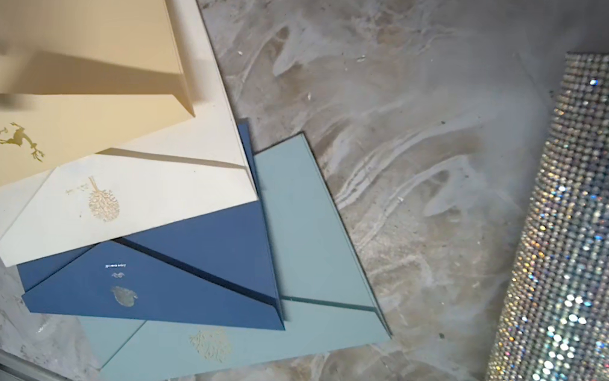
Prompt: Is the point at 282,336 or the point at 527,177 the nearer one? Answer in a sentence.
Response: The point at 527,177 is in front.

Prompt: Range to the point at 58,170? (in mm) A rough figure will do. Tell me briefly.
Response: Depth: 239 millimetres.

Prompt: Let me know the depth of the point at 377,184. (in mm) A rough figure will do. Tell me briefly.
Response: Approximately 200 millimetres.

